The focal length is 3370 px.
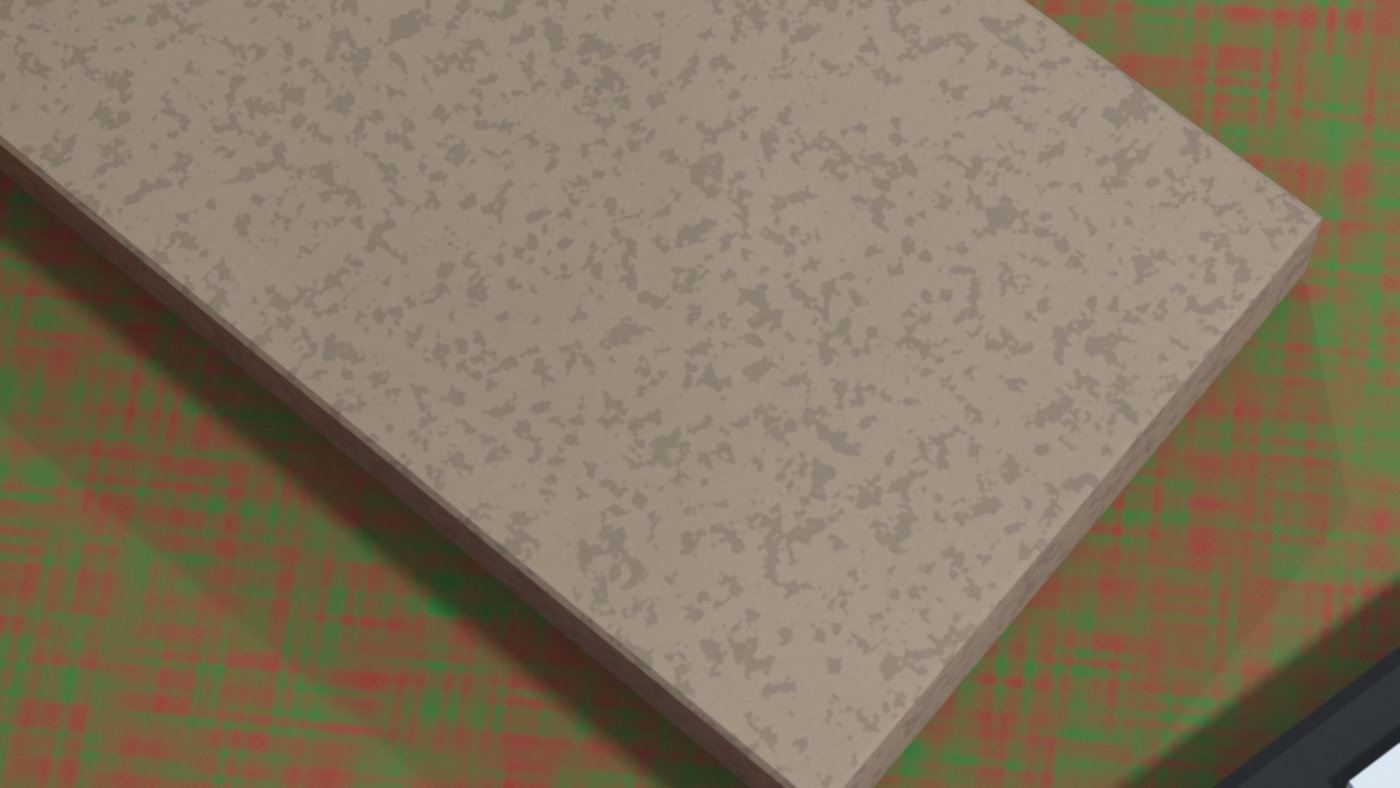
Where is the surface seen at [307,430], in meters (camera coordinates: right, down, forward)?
(-0.050, 0.005, 0.431)

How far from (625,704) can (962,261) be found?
0.225 ft

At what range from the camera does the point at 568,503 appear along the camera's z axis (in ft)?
1.326

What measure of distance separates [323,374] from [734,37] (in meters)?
0.067

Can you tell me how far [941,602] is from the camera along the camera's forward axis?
39.8 cm

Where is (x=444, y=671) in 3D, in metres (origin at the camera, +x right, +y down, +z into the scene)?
(-0.032, 0.035, 0.419)

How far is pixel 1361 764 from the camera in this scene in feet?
1.297

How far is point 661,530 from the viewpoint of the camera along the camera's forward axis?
1.320 ft

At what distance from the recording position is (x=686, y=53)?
42.2cm

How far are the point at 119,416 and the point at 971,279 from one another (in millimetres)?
111

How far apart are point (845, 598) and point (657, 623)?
0.022 meters

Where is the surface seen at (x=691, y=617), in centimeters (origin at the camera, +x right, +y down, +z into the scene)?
(-0.1, 2.6, 39.9)

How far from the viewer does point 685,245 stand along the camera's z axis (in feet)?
1.358

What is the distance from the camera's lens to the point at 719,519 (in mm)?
402

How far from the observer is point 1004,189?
0.414 meters

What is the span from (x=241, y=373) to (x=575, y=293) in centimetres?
4.9

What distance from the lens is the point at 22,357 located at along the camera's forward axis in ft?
1.431
